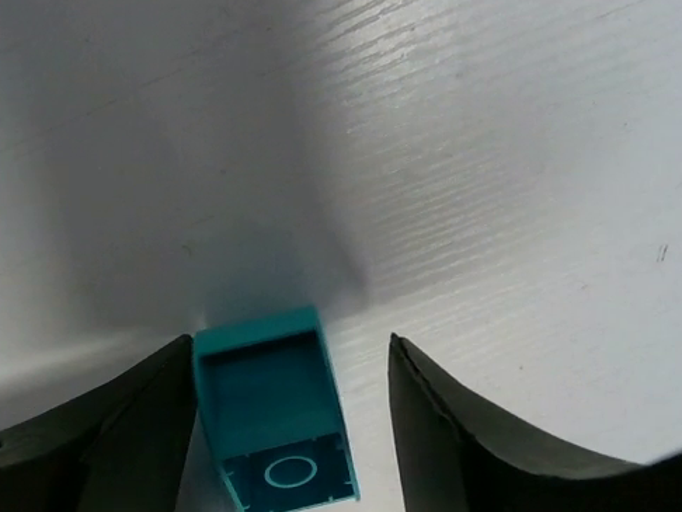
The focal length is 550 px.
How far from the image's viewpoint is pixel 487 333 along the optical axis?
18.2 centimetres

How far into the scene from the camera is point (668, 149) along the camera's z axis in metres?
0.15

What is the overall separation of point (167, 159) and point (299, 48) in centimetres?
3.9

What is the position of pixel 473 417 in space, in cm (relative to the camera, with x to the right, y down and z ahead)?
(2.1, 2.6, 8.8)

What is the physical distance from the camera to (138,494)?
0.310 feet

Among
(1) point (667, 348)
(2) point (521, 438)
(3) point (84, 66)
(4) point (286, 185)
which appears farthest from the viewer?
(1) point (667, 348)

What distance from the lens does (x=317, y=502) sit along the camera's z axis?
0.14 metres

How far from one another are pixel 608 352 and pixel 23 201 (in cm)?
19.3

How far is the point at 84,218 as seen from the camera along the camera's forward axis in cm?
13.0

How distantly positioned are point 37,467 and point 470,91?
0.12 m

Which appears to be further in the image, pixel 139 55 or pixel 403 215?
pixel 403 215

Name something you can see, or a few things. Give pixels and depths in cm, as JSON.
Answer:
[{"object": "cyan brick", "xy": [274, 422], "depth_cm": 12.6}]

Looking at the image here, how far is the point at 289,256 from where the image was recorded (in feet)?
0.49

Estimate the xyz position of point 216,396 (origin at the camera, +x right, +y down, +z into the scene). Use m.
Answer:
(-0.030, 0.034, 0.129)

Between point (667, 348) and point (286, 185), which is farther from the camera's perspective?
point (667, 348)

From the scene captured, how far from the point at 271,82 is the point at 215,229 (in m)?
0.04

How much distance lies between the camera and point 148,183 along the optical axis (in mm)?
128

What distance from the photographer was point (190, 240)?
0.457 feet
